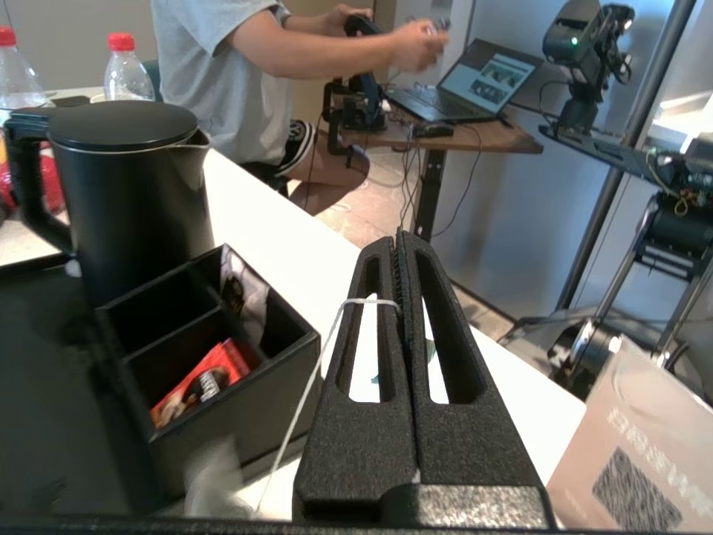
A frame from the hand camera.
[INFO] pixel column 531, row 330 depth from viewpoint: 145.4 centimetres
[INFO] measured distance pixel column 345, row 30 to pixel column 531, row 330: 98.7 centimetres
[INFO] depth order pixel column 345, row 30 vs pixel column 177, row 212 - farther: pixel column 345, row 30
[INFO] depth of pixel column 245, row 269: 39.2 centimetres
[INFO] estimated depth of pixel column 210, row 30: 101.3 centimetres
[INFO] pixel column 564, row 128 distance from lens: 118.9 centimetres
